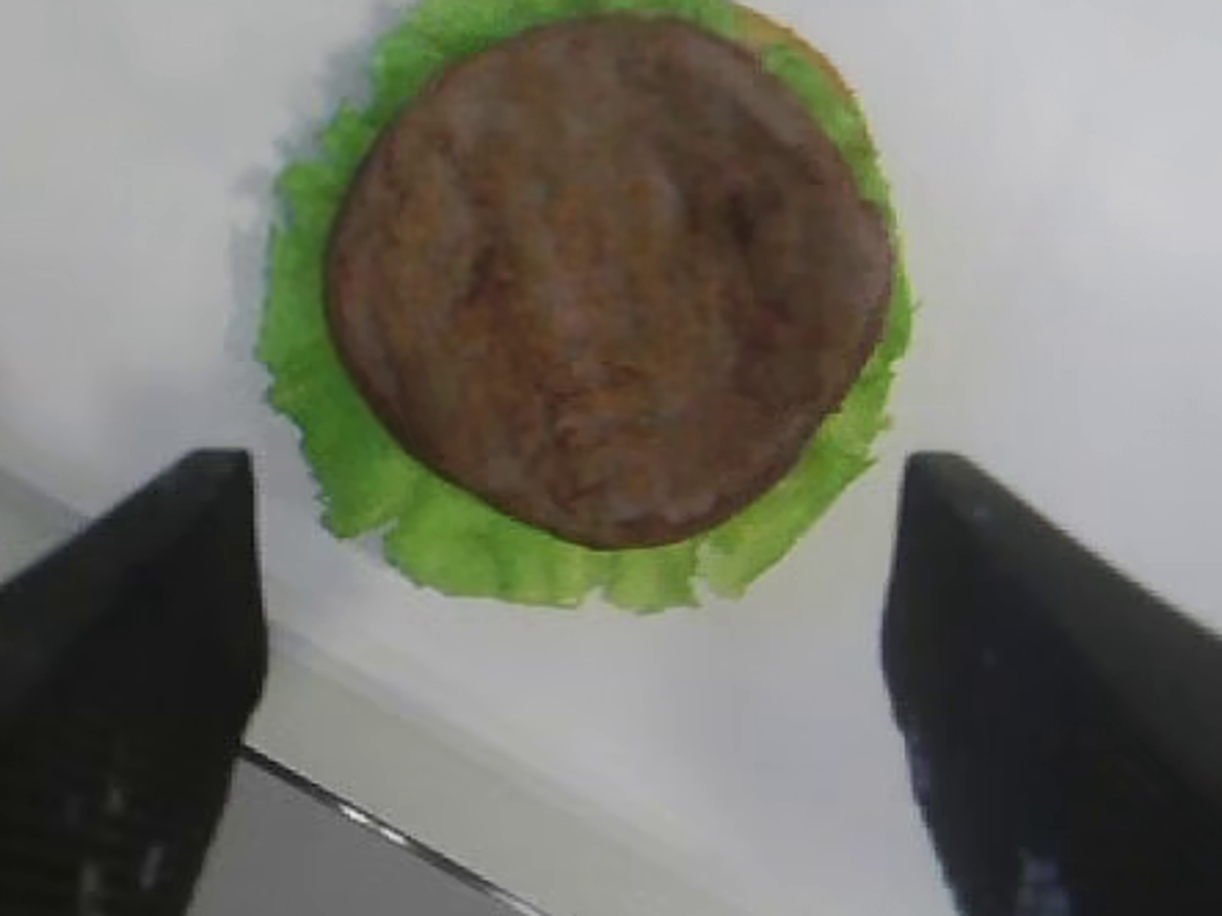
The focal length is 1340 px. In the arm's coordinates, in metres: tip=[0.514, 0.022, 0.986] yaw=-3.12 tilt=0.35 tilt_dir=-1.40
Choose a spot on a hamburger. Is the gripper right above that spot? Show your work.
Hamburger: pixel (602, 302)
Spot straight below the gripper: (611, 401)
Error right in the image ≈ -0.002 m
Error up in the image ≈ 0.017 m
Image right, in the arm's axes = (cos(yaw), sin(yaw)) = (cos(-3.12), sin(-3.12)) = (-1.000, -0.022)
Image up, in the arm's axes = (-sin(yaw), cos(yaw)) = (0.022, -1.000)
Move = error right × image right + error up × image up = -0.002 × (-1.000, -0.022) + 0.017 × (0.022, -1.000) = (0.002, -0.017) m
Target = tip + move = (0.514, 0.022) + (0.002, -0.017) = (0.516, 0.005) m
Distance to move = √(0.002² + (-0.017)²) = 0.017 m
Lined up (within 0.02 m)? 0.017 < 0.02, so yes
